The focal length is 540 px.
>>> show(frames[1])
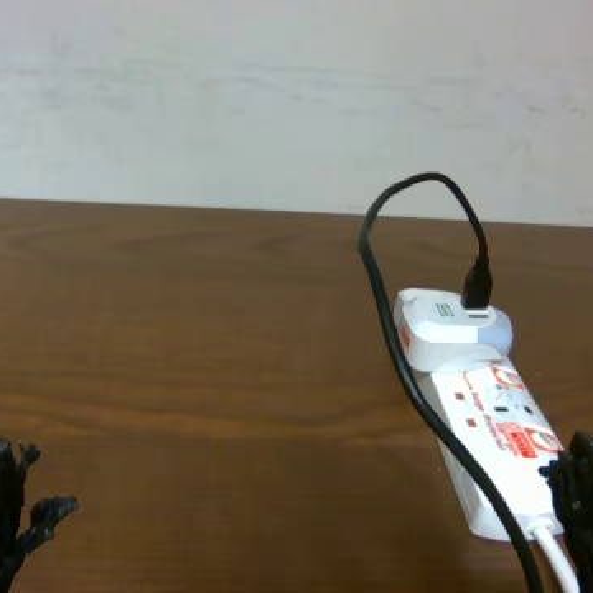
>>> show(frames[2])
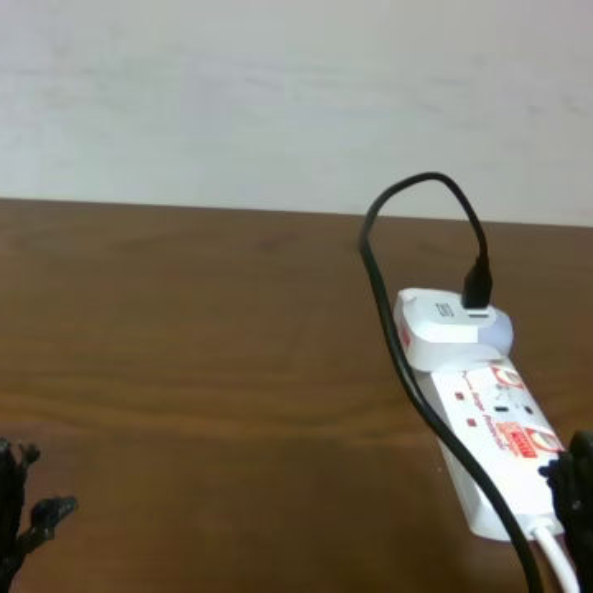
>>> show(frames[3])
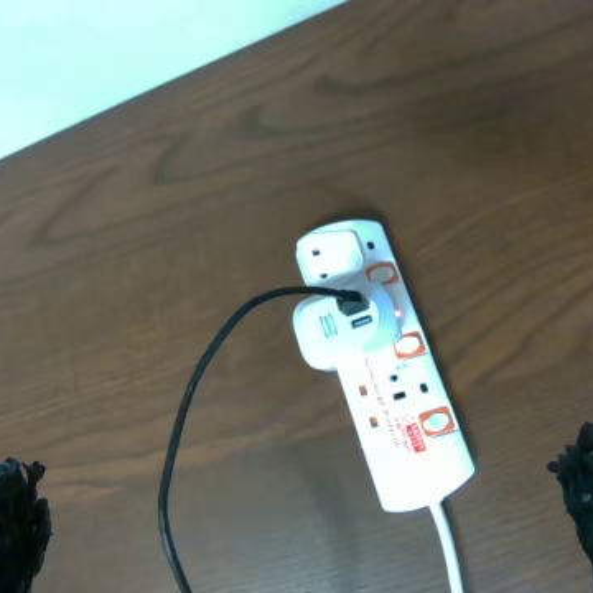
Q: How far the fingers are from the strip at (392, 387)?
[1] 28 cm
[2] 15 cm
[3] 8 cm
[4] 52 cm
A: 1
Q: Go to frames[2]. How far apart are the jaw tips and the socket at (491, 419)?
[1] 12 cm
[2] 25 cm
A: 2
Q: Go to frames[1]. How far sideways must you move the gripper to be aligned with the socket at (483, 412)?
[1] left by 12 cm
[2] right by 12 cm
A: 2
